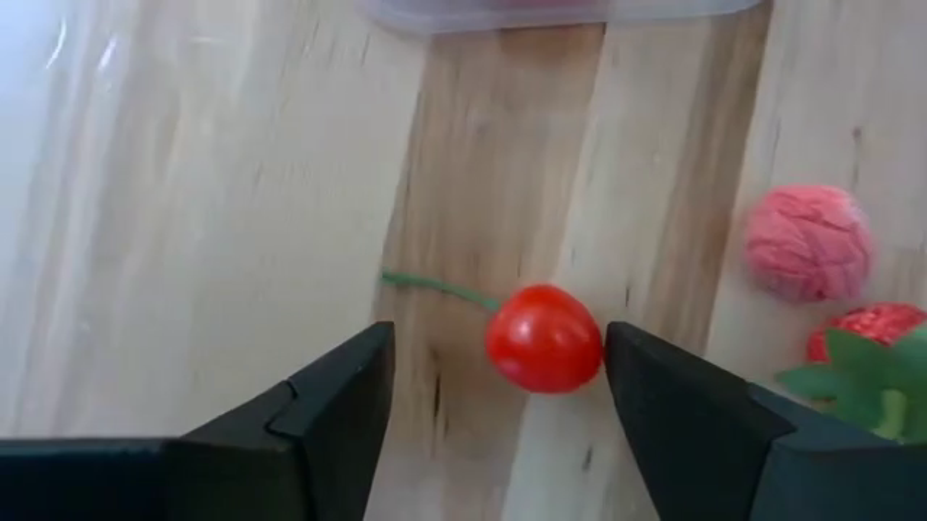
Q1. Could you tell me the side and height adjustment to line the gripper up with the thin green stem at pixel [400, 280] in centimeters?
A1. 2.7 to the left, 1.2 up

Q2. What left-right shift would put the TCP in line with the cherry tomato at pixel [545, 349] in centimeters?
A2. 0.7 to the right

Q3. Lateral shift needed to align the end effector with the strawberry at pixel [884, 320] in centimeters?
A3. 8.3 to the right

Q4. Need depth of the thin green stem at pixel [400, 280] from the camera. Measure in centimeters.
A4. 11.6

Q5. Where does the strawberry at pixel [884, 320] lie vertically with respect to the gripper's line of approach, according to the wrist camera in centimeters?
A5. 0.8 up

